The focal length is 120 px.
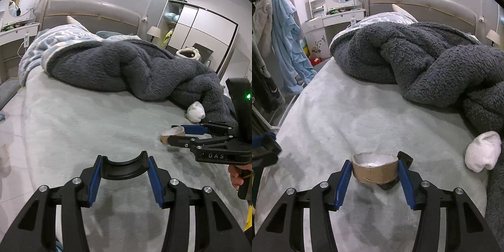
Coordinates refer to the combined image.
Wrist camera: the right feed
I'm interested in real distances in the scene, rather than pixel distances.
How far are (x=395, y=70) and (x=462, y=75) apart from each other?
0.388ft

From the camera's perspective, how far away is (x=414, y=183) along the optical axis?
80 millimetres

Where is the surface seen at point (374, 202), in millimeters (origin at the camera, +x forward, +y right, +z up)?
(116, -3, -88)

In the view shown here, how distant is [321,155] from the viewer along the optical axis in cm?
15.1

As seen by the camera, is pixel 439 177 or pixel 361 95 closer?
pixel 439 177

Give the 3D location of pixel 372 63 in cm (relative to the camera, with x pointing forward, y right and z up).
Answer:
(21.6, -0.9, 12.6)

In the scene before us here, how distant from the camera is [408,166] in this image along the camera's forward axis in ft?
0.42

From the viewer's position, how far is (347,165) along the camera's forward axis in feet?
0.35

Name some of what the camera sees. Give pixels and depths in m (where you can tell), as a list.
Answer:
- white balled sock (483, 151)
- pale grey bed sheet (365, 120): 0.188 m
- brown cardboard tube (375, 170): 0.103 m

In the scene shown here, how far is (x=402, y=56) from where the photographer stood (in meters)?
0.17

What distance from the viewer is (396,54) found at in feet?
0.56

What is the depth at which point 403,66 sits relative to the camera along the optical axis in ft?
0.60

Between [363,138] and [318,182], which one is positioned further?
[363,138]

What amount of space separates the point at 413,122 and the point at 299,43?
1.23 metres

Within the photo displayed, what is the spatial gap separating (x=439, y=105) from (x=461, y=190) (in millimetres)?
158

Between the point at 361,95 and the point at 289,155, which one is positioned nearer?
the point at 289,155

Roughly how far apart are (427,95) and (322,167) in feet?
0.63

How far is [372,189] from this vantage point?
126 millimetres
